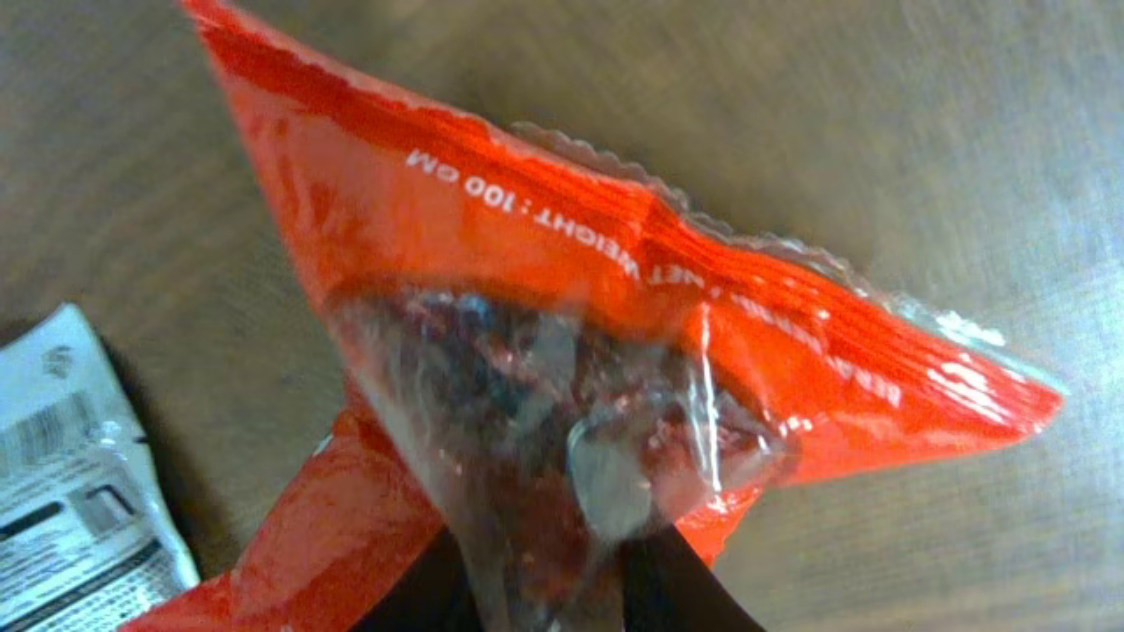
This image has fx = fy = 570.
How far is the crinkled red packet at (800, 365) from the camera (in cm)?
9.7
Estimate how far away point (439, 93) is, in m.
0.104
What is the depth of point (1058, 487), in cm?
9.7
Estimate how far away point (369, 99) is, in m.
0.103
